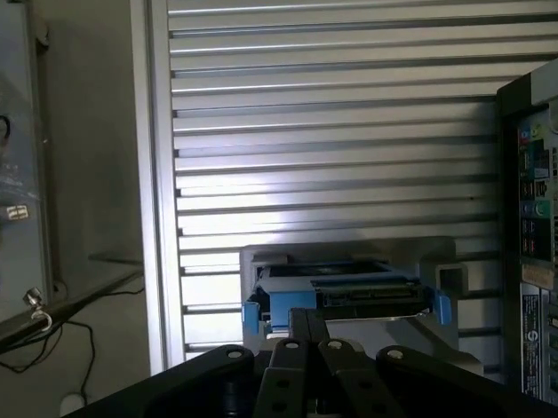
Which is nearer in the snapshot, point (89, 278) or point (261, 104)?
point (261, 104)

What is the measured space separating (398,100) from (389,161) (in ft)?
0.204

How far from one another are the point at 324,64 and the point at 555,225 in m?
0.253

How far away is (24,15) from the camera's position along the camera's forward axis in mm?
1037

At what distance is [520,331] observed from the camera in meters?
0.335

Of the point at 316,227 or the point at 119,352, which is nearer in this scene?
the point at 316,227

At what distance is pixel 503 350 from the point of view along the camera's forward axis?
0.348 metres

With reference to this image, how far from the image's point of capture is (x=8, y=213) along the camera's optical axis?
1.007m

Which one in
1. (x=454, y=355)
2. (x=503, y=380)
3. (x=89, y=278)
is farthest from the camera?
(x=89, y=278)

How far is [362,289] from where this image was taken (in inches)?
8.02

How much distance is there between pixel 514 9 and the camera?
347 millimetres

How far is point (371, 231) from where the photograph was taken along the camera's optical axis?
35.3cm

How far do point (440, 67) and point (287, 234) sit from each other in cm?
22.8

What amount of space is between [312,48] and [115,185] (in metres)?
1.015

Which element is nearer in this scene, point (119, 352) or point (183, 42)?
point (183, 42)

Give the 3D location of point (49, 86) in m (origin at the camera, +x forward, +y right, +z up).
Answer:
(1.183, -0.783, 0.418)

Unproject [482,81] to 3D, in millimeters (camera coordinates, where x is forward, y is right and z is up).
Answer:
(349, 204, 129)

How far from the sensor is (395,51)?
35.0cm

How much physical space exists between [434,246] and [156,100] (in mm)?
321

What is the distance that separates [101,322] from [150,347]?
0.999 meters

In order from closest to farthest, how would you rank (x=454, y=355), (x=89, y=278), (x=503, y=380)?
(x=454, y=355) < (x=503, y=380) < (x=89, y=278)

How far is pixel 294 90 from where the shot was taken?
0.352m

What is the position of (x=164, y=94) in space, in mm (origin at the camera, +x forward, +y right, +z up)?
(353, -115, 116)
